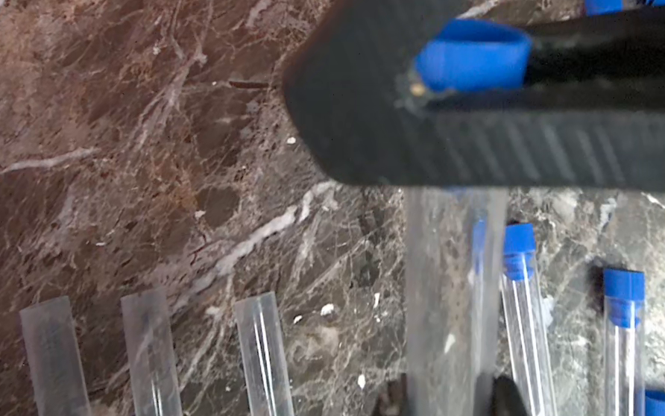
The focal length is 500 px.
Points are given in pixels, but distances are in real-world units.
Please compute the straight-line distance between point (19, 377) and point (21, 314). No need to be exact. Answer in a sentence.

distance from point (19, 377) to point (21, 314) is roughly 2 cm

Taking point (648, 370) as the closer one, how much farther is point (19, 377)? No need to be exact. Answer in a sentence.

Point (19, 377) is more remote from the camera than point (648, 370) by 4 cm.

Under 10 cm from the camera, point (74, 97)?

no

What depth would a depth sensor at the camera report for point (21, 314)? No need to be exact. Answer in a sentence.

Point (21, 314) appears at a camera distance of 23 cm.

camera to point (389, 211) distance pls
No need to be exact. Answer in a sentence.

From the viewpoint of this photo, point (389, 211) is 21 cm away.

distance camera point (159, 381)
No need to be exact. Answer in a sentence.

Measured from the camera, point (159, 381) is 22 cm away.

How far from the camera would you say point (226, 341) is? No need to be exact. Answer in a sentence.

Point (226, 341) appears at a camera distance of 22 cm.

